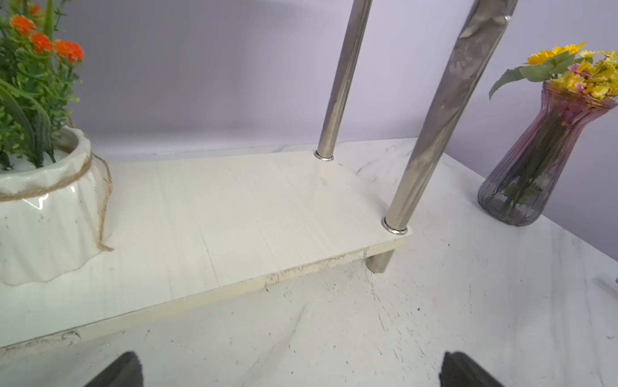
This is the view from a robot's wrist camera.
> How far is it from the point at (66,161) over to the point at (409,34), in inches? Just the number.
26.5
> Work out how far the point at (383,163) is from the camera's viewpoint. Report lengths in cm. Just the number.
66.0
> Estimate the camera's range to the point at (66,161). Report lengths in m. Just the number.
0.192
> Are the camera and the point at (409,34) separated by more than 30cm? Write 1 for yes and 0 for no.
1
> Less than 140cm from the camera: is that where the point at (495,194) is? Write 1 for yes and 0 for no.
1
